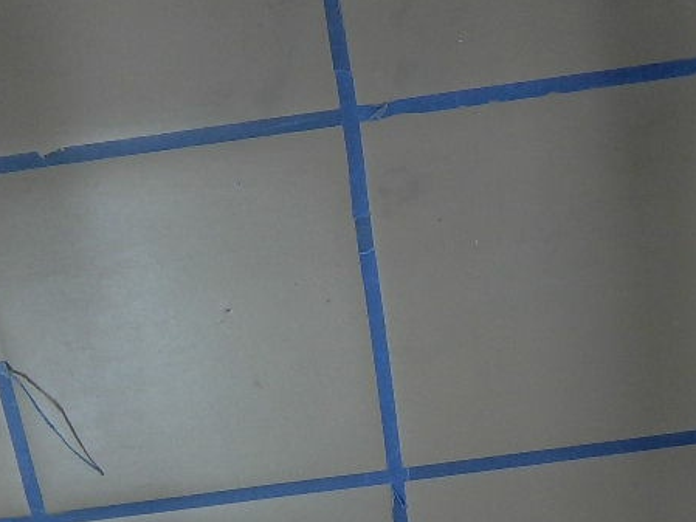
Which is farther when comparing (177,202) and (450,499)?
(450,499)

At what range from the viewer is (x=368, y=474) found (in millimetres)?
487

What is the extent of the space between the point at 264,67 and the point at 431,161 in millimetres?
116

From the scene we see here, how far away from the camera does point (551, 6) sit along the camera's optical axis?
1.409ft

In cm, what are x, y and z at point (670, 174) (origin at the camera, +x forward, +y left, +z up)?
(44.8, -20.0, 5.4)

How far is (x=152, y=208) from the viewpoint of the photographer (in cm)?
45.3

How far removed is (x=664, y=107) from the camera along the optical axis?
440 millimetres

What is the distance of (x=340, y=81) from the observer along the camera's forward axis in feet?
1.44

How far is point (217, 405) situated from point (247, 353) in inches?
1.63

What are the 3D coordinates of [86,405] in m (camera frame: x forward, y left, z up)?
(0.478, 0.174, -0.096)

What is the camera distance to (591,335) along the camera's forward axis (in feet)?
1.53

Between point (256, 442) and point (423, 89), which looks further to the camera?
point (256, 442)

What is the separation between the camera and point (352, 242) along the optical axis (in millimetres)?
457

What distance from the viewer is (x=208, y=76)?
438 mm

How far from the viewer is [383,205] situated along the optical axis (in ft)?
1.48

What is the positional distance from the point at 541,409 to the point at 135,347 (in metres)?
0.27

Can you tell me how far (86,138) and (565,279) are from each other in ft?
1.02

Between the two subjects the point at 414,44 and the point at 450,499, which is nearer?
the point at 414,44

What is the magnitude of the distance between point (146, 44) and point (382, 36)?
14.0 cm

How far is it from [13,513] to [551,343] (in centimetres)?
38.4

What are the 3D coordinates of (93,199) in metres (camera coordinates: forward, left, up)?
(0.453, 0.158, 0.038)
